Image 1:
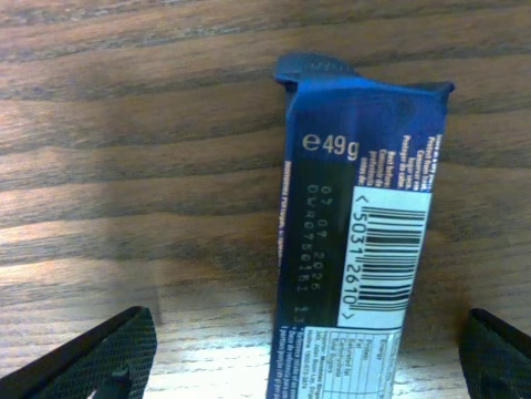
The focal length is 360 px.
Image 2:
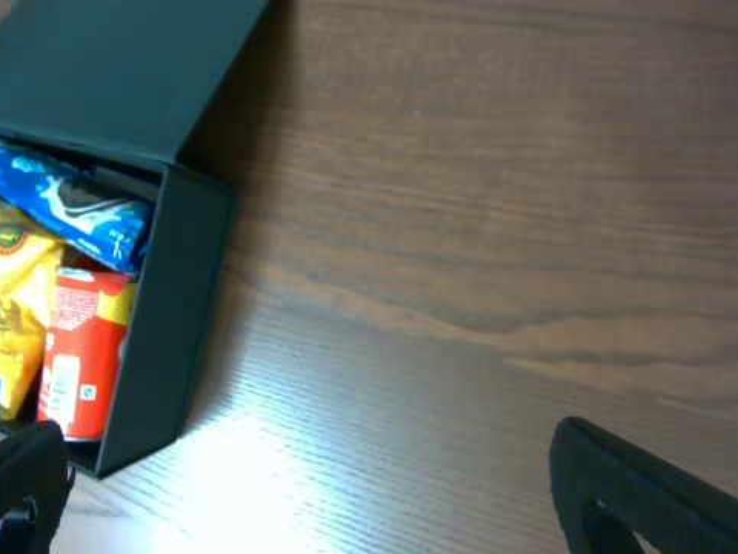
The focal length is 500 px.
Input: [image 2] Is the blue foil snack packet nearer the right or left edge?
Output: Left.
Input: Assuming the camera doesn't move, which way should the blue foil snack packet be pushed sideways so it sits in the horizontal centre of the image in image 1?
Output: Left.
